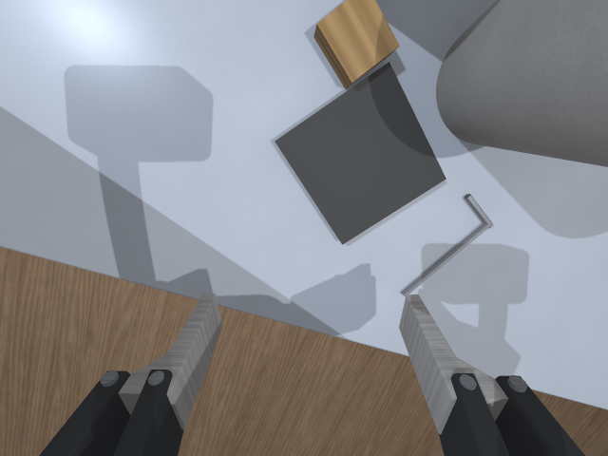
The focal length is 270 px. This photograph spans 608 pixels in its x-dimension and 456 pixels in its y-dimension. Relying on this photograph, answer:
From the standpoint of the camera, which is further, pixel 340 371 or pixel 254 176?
pixel 340 371

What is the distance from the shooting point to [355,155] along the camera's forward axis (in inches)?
5.16

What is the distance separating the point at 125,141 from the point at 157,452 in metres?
0.13

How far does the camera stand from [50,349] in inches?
39.15

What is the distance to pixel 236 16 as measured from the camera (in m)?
0.12

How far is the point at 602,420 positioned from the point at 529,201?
1967mm

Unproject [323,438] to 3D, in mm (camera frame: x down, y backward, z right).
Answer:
(939, -1200, 87)

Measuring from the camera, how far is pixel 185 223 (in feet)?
0.47

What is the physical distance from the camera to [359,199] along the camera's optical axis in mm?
137

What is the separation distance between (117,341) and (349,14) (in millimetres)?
1254

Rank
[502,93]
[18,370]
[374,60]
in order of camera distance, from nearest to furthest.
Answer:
[502,93]
[374,60]
[18,370]

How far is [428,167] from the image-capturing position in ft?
0.44

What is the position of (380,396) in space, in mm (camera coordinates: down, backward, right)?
(726, -1158, 329)

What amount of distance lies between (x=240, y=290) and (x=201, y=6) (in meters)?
0.14

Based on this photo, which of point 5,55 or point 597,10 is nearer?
point 597,10

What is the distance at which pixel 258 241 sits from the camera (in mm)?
147

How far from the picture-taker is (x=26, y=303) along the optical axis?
941 mm
